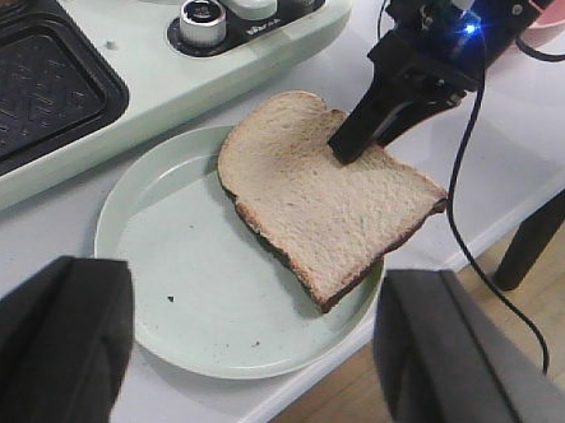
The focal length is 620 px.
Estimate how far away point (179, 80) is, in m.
0.431
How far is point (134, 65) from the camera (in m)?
0.437
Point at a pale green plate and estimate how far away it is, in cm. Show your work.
Pixel: (222, 308)
Endpoints: (119, 179), (320, 356)
Size in pixels = √((320 − 119)² + (356 − 179)²) = 268 px
Actual size ≈ 17.5 cm
Distance from the camera = focal length × actual size / size in pixels = 620 × 17.5 / 268 = 40.5 cm
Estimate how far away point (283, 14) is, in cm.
47.4
